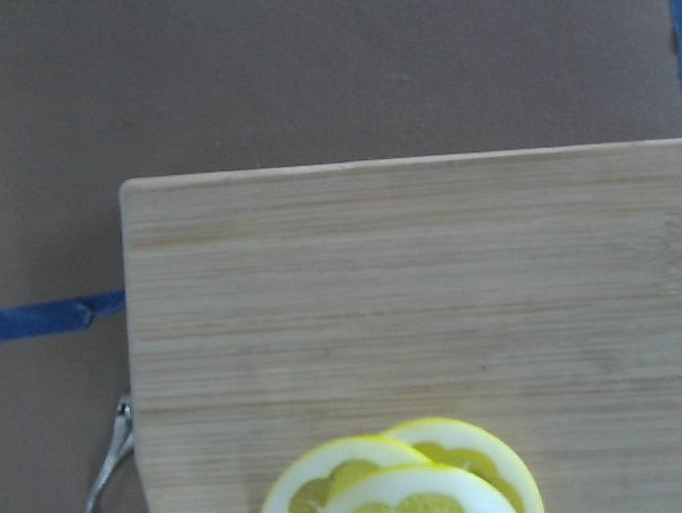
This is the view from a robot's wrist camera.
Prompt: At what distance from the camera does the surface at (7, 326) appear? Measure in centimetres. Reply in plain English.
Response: The depth of the surface at (7, 326) is 20.2 centimetres.

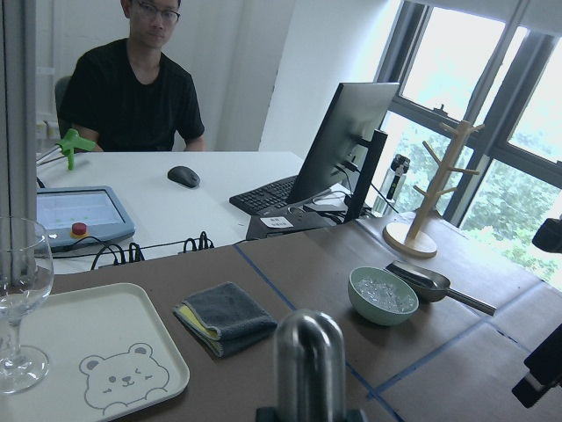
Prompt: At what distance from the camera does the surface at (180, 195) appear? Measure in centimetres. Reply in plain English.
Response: The depth of the surface at (180, 195) is 121.9 centimetres.

